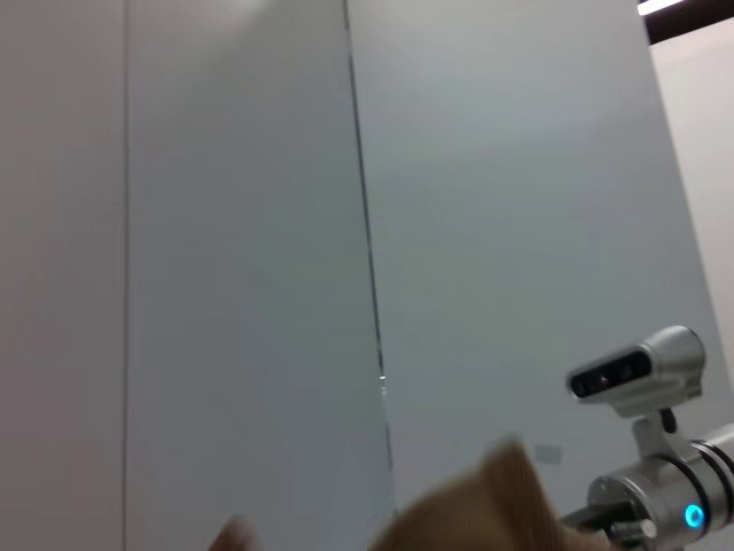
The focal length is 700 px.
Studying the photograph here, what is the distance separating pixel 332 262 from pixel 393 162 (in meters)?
0.19

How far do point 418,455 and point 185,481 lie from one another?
366mm

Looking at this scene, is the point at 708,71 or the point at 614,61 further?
the point at 708,71

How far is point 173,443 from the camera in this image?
64.1cm

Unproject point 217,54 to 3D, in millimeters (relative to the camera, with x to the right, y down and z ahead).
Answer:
(-163, -258, 810)

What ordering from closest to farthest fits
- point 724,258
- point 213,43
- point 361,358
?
point 213,43 < point 361,358 < point 724,258

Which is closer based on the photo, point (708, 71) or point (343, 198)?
point (343, 198)

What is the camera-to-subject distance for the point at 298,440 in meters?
0.79

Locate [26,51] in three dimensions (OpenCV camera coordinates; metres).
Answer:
(-0.280, -0.192, 0.594)

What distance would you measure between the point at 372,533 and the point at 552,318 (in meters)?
0.35

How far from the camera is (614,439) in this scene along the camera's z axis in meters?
0.81

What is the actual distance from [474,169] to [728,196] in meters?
1.41

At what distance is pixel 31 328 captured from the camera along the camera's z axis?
1.786 feet

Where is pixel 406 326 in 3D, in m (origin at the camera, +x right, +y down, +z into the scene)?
(0.065, 0.066, 0.962)

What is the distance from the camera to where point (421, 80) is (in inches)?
39.54

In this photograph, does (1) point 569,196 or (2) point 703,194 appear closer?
(1) point 569,196

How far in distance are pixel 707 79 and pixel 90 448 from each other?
7.295 feet

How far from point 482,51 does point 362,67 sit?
0.618 ft

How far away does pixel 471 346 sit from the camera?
2.993 ft

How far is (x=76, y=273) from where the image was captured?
23.22 inches

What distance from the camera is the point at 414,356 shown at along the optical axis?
3.113 feet

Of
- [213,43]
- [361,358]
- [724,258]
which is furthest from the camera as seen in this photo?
[724,258]

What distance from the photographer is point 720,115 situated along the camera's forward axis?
216.6 cm
